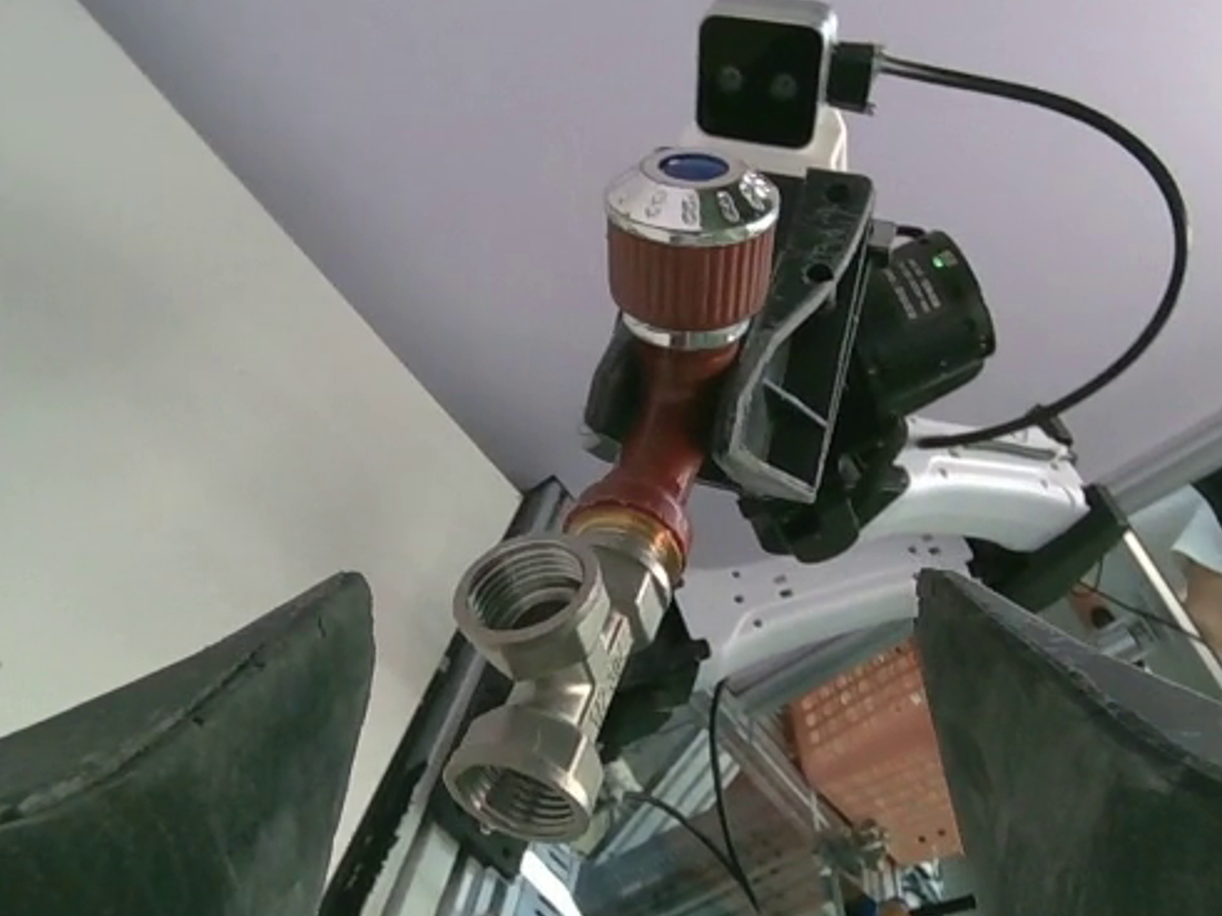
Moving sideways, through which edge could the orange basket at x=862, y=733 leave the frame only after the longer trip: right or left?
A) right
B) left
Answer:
B
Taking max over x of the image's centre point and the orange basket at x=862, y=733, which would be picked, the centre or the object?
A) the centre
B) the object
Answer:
B
